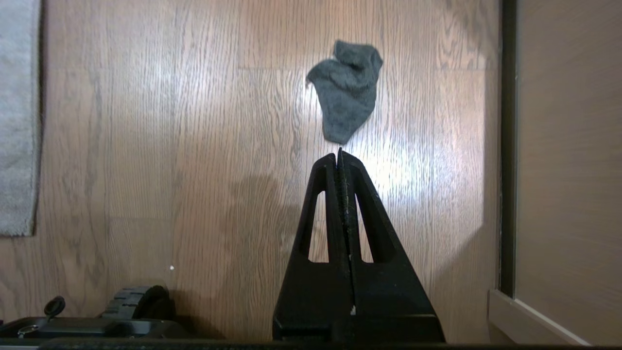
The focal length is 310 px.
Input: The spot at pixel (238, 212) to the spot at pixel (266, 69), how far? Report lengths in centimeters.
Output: 28.4
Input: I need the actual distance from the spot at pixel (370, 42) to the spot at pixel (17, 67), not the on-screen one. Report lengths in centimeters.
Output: 69.9
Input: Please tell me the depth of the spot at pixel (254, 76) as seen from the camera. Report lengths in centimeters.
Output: 61.3
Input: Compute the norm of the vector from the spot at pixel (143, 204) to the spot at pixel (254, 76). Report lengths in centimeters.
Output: 33.4
